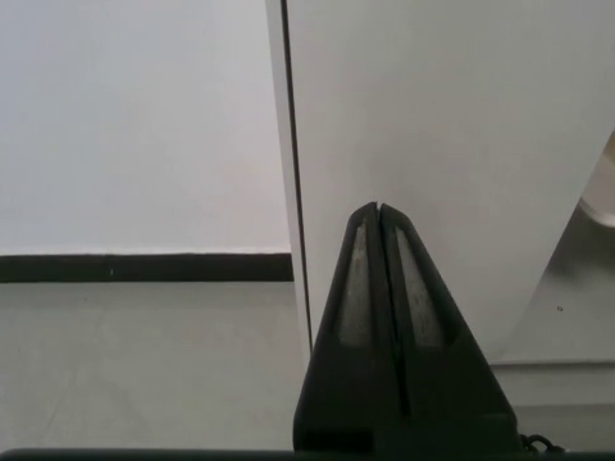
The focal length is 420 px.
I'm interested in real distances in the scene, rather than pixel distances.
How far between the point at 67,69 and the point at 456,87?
0.514 metres

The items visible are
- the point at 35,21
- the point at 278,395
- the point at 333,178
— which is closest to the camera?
the point at 333,178

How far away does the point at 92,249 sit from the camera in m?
0.774

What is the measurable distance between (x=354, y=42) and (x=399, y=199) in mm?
125

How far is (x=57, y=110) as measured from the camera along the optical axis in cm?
60.7

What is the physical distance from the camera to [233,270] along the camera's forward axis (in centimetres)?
77.9

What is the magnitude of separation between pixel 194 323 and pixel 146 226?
183 millimetres

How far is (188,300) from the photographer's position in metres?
0.777

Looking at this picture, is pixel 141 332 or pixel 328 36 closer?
pixel 328 36

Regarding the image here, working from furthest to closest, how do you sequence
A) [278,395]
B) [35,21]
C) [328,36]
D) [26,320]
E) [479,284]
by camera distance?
[26,320], [278,395], [35,21], [479,284], [328,36]

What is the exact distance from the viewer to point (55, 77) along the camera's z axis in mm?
576

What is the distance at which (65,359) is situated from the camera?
2.323 ft

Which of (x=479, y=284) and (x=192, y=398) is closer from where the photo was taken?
(x=479, y=284)

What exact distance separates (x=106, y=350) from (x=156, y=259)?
6.59 inches

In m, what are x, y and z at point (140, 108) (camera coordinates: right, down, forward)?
(-0.226, -0.166, 0.595)

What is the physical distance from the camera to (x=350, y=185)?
0.322 m

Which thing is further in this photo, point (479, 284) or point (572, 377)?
point (572, 377)

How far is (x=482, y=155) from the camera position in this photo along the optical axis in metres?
0.304

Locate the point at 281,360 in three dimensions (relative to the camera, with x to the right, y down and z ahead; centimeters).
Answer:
(-4.1, 20.8, 67.8)

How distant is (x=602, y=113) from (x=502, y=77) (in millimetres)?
84

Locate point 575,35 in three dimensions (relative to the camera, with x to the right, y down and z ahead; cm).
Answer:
(16.5, -12.1, 24.6)

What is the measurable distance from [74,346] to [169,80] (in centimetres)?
46.4

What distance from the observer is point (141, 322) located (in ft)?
2.457
